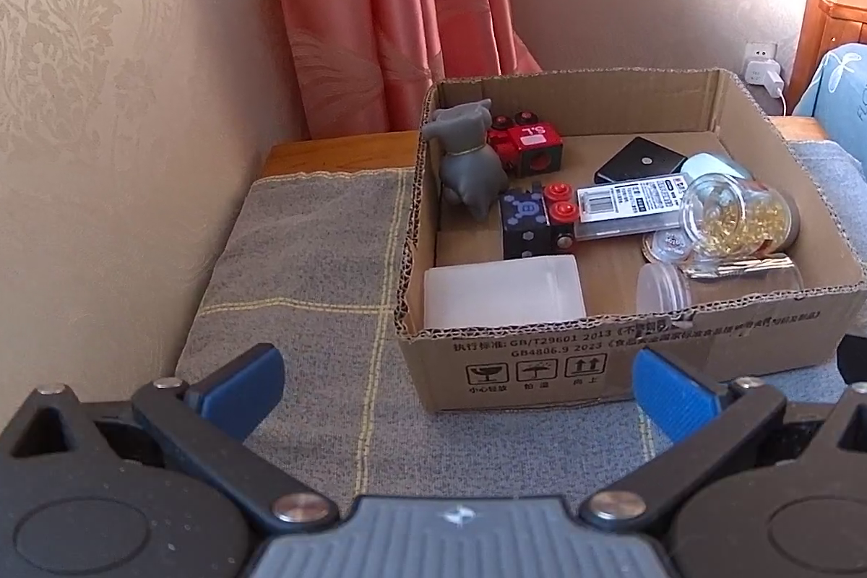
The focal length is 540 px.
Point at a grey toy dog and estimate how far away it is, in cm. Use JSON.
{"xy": [475, 178], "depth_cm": 35.1}
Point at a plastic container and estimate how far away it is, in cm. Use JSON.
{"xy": [667, 289], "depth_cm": 25.6}
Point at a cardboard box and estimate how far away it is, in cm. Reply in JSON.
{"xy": [547, 363], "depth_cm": 24.8}
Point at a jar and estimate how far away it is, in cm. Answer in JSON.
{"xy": [732, 217], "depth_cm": 29.0}
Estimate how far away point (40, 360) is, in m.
0.210
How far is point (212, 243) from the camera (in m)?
0.406
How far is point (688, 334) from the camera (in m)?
0.236
